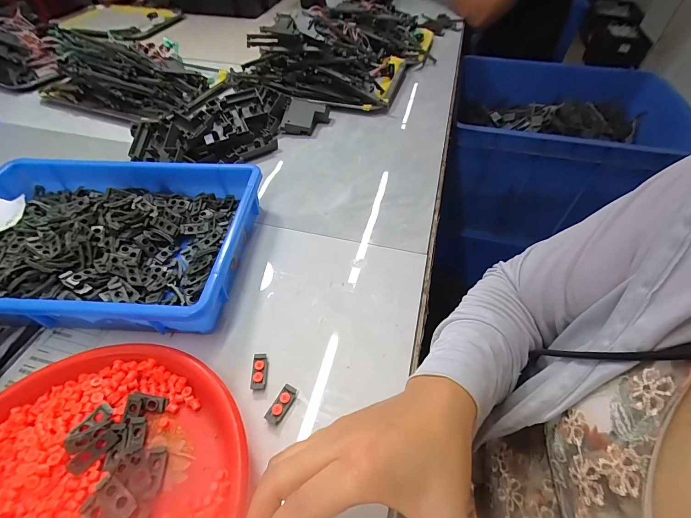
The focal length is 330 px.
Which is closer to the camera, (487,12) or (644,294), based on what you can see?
(644,294)

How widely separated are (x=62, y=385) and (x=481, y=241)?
103.2cm

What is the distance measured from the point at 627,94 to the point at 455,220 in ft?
2.289

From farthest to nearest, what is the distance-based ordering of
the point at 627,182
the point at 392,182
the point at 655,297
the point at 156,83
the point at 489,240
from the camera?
the point at 489,240
the point at 627,182
the point at 156,83
the point at 392,182
the point at 655,297

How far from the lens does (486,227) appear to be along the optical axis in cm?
101.9

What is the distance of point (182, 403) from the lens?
1.009 ft

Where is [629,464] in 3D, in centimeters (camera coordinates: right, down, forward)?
(15.0, 10.9, 17.4)

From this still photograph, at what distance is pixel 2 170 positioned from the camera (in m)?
0.478

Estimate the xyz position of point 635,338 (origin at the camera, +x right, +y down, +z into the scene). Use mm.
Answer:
(168, 46, 191)

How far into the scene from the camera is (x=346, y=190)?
526 millimetres

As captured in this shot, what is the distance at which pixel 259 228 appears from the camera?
46.9 centimetres

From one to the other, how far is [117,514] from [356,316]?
256 millimetres

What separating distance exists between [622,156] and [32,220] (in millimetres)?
1134

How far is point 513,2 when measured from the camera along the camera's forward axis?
1.074m

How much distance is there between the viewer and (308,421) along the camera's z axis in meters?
0.296

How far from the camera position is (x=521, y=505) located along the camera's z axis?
0.263 m

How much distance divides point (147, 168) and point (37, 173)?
0.594 ft

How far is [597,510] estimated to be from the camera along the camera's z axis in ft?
0.606

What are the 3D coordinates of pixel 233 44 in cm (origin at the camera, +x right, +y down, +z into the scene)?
(-39.4, -75.6, 116.0)

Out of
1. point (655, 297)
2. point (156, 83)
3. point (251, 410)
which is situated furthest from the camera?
point (156, 83)

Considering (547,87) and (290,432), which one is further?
(547,87)

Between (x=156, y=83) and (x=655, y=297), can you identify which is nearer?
(x=655, y=297)

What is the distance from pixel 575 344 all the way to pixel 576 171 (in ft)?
2.410
